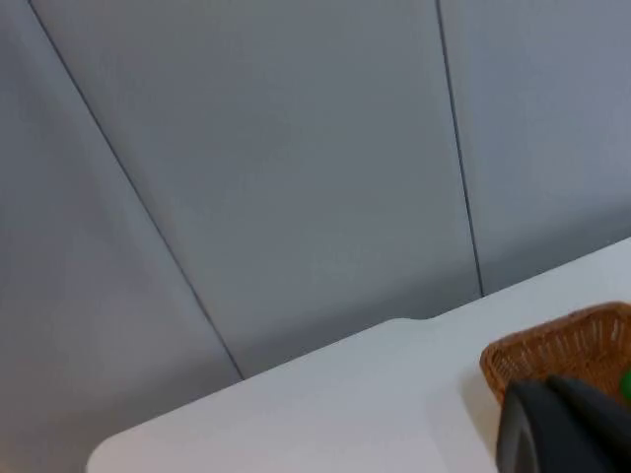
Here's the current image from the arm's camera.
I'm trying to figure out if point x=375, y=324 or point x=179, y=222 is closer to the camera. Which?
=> Point x=179, y=222.
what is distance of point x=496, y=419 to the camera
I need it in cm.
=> 71.3 centimeters.
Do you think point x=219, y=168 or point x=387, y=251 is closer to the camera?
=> Point x=219, y=168.
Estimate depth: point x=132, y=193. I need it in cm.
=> 70.5 centimeters.
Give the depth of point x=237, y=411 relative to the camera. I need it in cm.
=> 83.5 centimeters.
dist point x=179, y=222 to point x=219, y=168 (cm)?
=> 8.7 centimeters.
